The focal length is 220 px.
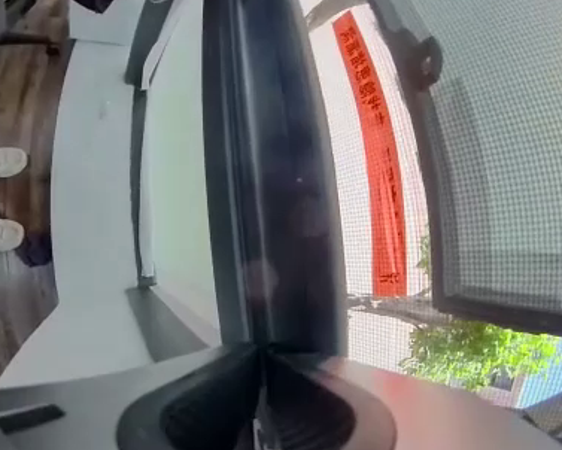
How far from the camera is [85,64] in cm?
62.8

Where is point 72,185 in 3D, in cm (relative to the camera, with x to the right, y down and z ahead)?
(-75.0, -15.1, 61.7)

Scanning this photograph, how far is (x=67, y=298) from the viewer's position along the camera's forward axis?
0.566 meters

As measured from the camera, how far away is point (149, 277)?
2.507ft

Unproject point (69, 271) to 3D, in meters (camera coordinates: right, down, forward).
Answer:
(-0.737, 0.162, 0.585)

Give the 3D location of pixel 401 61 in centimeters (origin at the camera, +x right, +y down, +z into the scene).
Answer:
(20.5, -27.2, 30.9)

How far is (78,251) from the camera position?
61.5 centimetres

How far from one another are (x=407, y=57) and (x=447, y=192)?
23.1 centimetres

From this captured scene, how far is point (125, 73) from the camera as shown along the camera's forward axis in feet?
2.416

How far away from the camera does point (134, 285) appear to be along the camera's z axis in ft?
2.404

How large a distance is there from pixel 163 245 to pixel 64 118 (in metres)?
0.656

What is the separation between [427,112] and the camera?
30.0 cm

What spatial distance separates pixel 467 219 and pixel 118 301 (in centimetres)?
94.5

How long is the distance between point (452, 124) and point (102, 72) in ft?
3.886

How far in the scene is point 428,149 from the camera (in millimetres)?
305

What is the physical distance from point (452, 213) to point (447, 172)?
0.063 metres

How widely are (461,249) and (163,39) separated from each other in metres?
0.979

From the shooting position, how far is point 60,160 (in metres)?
0.588
